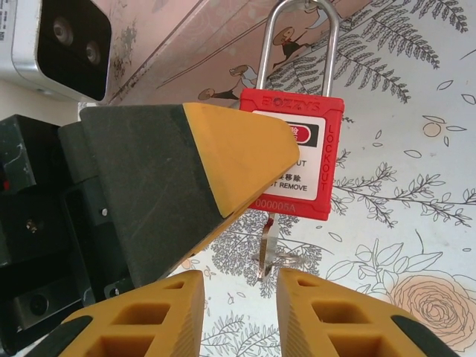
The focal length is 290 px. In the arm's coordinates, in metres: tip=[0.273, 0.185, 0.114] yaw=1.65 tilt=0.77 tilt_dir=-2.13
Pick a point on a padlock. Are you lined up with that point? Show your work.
Padlock: pixel (314, 168)
Going straight down, the gripper lands at: (343, 231)
Gap right in the image ≈ 0.013 m (measured parallel to the ground, though from here the point appears left of the landing spot)
Gap up in the image ≈ 0.037 m
Image right, in the arm's axes = (cos(yaw), sin(yaw)) = (cos(1.65), sin(1.65)) = (-0.079, 0.997)
Image up, in the arm's axes = (-sin(yaw), cos(yaw)) = (-0.997, -0.079)
Move = gap right × image right + gap up × image up = 0.013 × (-0.079, 0.997) + 0.037 × (-0.997, -0.079) = (-0.038, 0.010) m
Goal = tip + move = (0.273, 0.185) + (-0.038, 0.010) = (0.235, 0.195) m
Distance to move = √((-0.038)² + 0.010²) = 0.039 m
Lined up (within 0.02 m)? 0.039 ≥ 0.02, so no
